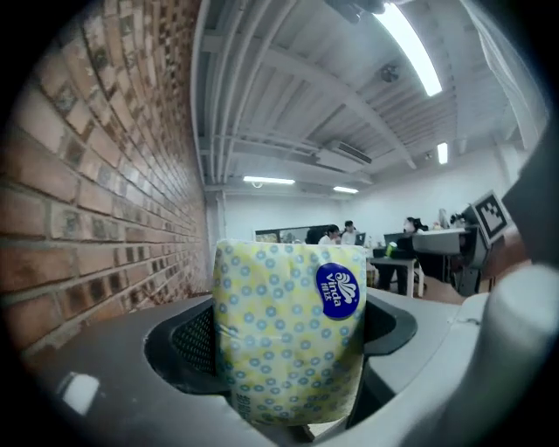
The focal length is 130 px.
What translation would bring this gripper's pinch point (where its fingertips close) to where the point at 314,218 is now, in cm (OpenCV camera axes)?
(123.9, -28.0, 487.7)

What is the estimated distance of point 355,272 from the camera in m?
0.082

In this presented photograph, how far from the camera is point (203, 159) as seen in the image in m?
2.332

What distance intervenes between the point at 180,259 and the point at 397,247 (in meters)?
1.958

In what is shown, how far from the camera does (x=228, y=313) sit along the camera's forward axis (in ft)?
0.226

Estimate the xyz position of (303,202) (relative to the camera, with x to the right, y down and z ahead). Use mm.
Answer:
(827, -820, 4901)

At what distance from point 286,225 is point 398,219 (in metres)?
3.689

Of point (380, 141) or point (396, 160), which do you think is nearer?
point (380, 141)

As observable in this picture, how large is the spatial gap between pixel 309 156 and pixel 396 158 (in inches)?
102.14

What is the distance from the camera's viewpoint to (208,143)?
184.0cm

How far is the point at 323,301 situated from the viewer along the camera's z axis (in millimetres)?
74

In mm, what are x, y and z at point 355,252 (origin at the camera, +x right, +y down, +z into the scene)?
(54, 21, 88)

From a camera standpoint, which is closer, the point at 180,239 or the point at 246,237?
the point at 180,239

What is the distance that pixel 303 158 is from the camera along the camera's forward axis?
2.609 metres

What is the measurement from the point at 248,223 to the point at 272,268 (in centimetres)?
406.1

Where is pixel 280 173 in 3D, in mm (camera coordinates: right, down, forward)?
(-24, -1470, 3616)

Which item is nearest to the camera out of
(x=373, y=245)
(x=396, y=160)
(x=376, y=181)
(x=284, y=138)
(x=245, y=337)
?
(x=245, y=337)

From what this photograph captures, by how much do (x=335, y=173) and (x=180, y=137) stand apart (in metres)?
3.636

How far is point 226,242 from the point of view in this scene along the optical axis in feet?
0.285

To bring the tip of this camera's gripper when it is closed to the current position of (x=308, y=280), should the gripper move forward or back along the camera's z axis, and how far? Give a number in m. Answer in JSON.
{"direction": "back", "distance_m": 0.031}

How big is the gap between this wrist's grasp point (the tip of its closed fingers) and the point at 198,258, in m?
1.842

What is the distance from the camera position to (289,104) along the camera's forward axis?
1530 mm

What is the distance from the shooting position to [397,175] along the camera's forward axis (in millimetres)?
3087

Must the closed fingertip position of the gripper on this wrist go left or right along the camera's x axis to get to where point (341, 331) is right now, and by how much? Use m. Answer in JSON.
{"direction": "right", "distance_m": 0.031}

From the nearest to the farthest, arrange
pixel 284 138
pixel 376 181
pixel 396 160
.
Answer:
pixel 284 138 → pixel 396 160 → pixel 376 181

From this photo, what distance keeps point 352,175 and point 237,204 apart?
11.720ft

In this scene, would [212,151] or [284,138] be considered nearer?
[212,151]
